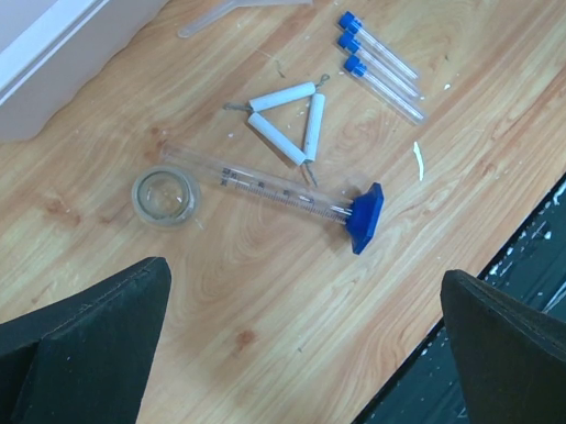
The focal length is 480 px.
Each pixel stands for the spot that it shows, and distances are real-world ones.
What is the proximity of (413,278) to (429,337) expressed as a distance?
0.055m

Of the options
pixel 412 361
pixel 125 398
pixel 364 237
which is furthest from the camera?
pixel 412 361

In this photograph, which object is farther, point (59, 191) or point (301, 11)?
point (301, 11)

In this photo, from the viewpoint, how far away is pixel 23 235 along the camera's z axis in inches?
13.97

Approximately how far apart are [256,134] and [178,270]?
0.124 metres

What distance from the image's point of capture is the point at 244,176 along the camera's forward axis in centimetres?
38.1

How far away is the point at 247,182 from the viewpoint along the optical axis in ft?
1.250

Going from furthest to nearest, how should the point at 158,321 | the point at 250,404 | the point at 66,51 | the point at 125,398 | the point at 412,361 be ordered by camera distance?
the point at 412,361, the point at 250,404, the point at 66,51, the point at 158,321, the point at 125,398

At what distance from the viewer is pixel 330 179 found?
1.288 feet

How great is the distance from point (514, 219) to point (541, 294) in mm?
74

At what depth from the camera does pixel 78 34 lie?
25.9cm

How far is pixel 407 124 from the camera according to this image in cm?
40.4

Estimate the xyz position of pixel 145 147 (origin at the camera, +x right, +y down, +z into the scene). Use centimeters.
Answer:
(-10.5, -4.9, 37.0)

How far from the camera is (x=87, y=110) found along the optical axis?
0.363m

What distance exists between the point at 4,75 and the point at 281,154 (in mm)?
210

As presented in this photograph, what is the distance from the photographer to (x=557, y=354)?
0.079 m

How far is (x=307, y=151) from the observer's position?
1.248 feet

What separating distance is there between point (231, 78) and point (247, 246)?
13.5cm

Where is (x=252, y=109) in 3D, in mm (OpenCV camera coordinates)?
(-24, -81, 376)

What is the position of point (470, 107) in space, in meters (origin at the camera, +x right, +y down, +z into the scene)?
(0.168, -0.094, 0.415)

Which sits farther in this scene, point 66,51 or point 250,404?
point 250,404

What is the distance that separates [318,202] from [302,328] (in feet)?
0.341
